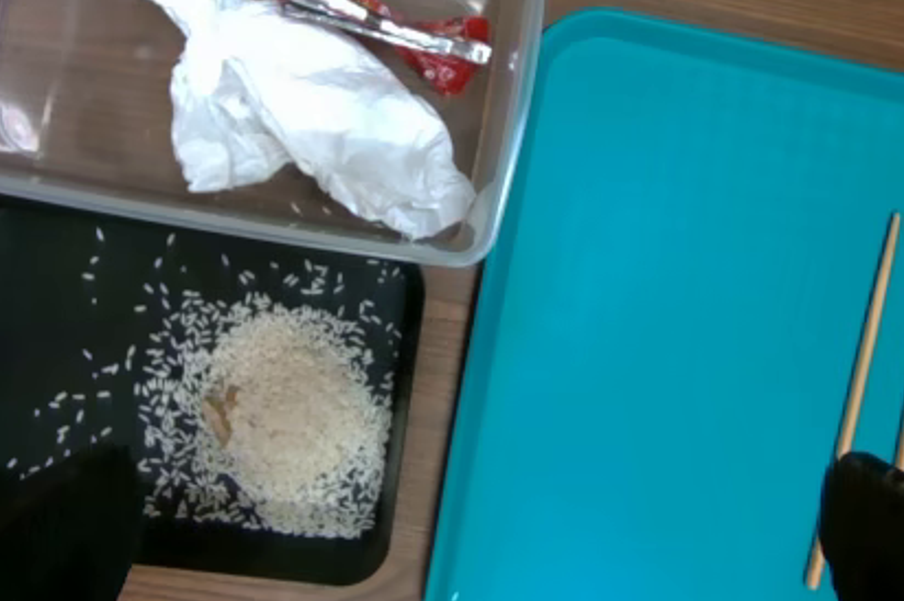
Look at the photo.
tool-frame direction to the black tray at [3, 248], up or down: Down.
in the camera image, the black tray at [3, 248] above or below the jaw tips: Above.
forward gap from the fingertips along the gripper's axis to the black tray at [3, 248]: 28.9 centimetres.
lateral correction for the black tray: Left.
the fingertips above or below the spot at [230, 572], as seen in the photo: Above.
